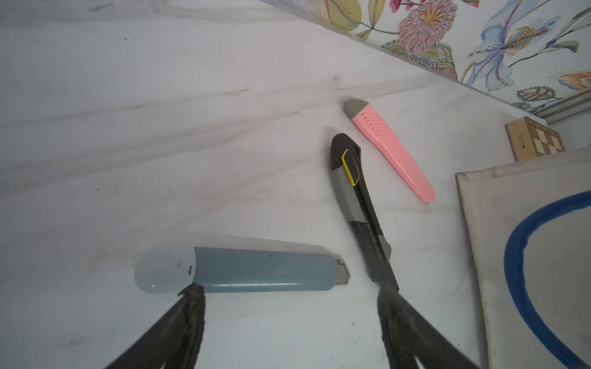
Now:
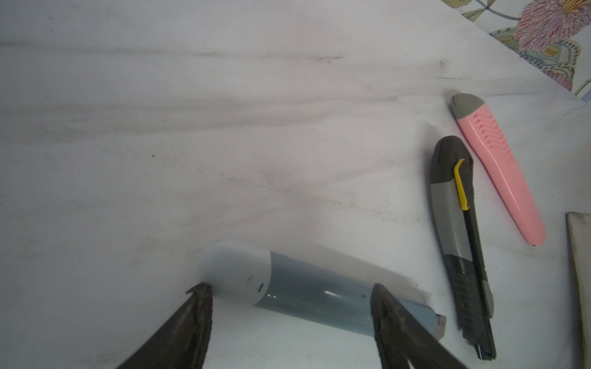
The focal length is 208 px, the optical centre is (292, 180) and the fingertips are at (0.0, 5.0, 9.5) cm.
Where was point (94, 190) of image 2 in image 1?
[52, 222]
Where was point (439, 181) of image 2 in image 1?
[334, 168]
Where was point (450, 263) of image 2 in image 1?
[353, 228]
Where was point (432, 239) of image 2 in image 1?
[339, 212]
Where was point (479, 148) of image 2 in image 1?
[371, 137]
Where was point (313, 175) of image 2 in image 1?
[232, 182]
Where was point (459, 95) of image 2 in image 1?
[348, 101]
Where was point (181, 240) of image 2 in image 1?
[127, 247]
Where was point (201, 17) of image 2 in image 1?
[126, 80]
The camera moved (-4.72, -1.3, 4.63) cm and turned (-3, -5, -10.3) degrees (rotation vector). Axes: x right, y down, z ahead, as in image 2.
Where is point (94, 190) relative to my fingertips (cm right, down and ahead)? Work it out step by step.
Same point in image 1: (52, 222)
Lens distortion: small, but non-square pixels can throw off triangulation
Depth ≈ 9.4 cm
Right of the camera = (x - centre x) * depth / focal length = (94 - 292) * 9.4 / 208 = -8.9 cm
Down from the camera = (y - centre y) * depth / focal length = (190 - 180) * 9.4 / 208 = 0.5 cm
From the fingertips = (right, down, depth) - fingertips = (-8.9, 0.5, 9.4) - (0.0, 5.0, 9.5) = (-8.9, -4.5, -0.1) cm
Between the fingers? no
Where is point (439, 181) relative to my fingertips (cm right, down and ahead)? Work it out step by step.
Same point in image 1: (334, 168)
Lens distortion: small
With the camera's turn undone = (334, 168) rotated by (3, 5, 10.3) degrees = (356, 166)
Shift in x = 356 - 439 = -83 px
Pixels from centre = 356 - 292 = 64 px
Depth = (focal length * move right - pixels from centre * move ahead) / shift = (208 * (-4.72) - 64 * 4.63) / (-83) = (-981.76 - 296.32) / (-83) = -1278.08 / (-83) = 15.4 cm
Right of the camera = (x - centre x) * depth / focal length = (439 - 292) * 15.4 / 208 = 10.9 cm
Down from the camera = (y - centre y) * depth / focal length = (181 - 180) * 15.4 / 208 = 0.1 cm
From the fingertips = (right, down, depth) - fingertips = (10.9, 0.1, 15.4) - (0.0, 5.0, 9.5) = (10.9, -4.9, 5.9) cm
Between the fingers? no
